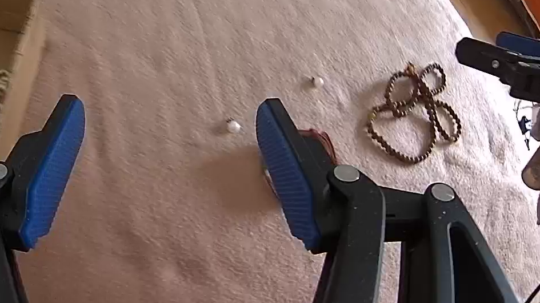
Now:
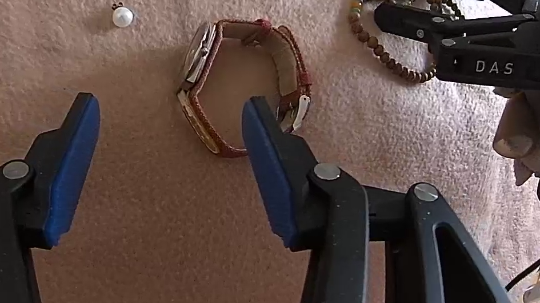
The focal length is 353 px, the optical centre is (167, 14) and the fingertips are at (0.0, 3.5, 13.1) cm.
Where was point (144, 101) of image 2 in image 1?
[245, 175]
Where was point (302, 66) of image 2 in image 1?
[334, 155]
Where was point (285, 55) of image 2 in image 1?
[324, 149]
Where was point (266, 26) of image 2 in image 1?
[313, 132]
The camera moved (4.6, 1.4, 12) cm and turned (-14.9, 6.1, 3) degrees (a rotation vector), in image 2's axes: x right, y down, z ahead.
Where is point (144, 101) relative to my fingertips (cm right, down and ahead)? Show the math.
Match in image 1: (245, 175)
Lens distortion: too large to triangulate
Depth ≈ 14.8 cm
Right of the camera = (x − centre x) × depth / focal length = (144 − 167) × 14.8 / 353 = -1.0 cm
Down from the camera = (y − centre y) × depth / focal length = (101 − 14) × 14.8 / 353 = 3.6 cm
From the fingertips = (right, down, depth) − fingertips = (-1.0, 3.6, 14.8) − (0.0, 3.5, 13.1) = (-1.0, 0.1, 1.7) cm
Between the fingers? no
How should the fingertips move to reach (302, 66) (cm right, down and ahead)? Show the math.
Match in image 1: (334, 155)
Lens distortion: too large to triangulate
Depth ≈ 15.1 cm
Right of the camera ≈ 6.1 cm
Down from the camera ≈ 2.3 cm
From the fingertips = (right, down, depth) − fingertips = (6.1, 2.3, 15.1) − (0.0, 3.5, 13.1) = (6.1, -1.2, 2.0) cm
Between the fingers? no
